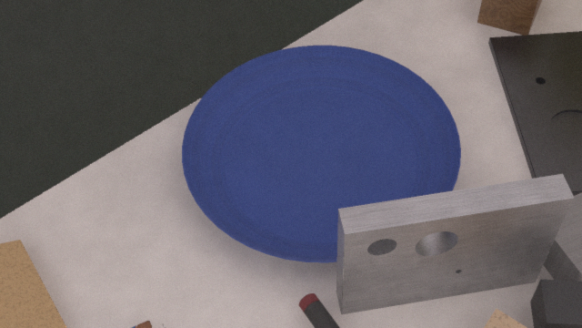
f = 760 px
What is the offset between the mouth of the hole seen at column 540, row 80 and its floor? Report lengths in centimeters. 0.7
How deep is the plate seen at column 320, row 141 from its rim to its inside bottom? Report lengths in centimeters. 2.8
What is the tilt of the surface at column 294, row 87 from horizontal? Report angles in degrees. 33
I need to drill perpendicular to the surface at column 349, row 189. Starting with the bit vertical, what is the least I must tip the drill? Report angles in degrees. 0
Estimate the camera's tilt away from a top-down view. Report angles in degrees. 38
